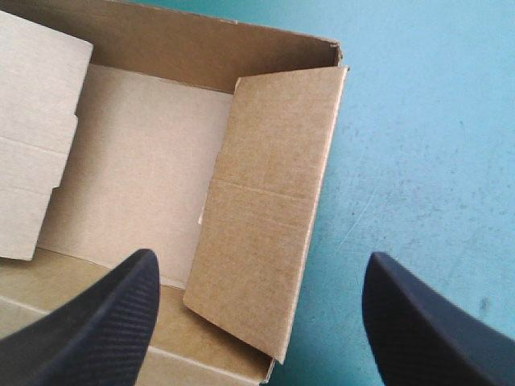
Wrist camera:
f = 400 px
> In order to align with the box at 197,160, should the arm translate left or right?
Left.
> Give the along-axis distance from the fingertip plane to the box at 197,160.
0.240 m.
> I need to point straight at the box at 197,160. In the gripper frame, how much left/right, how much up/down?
Left: 0.056 m, down: 0.043 m.
